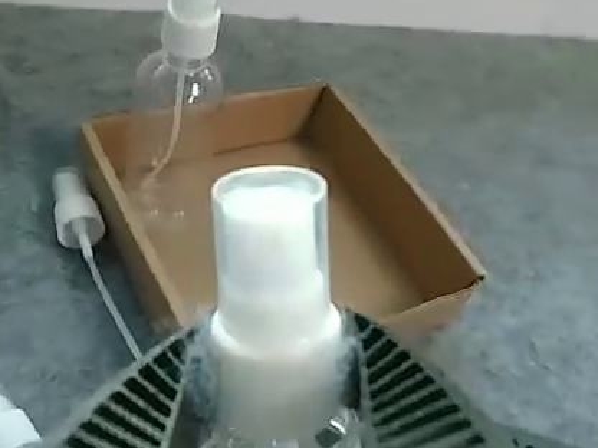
Is it point (492, 361) or point (437, 91) that's closer to the camera?
Options: point (437, 91) | point (492, 361)
point (492, 361)
Can you measure point (521, 128) to point (492, 361)?
Options: 7.2 in | 12.4 in | 4.2 in | 2.4 in
7.2 in
farther from camera: point (75, 65) than point (521, 128)?
Options: No | Yes
No
Point (102, 129) from point (75, 65), distance?
Options: 1.8 in | 3.0 in
3.0 in
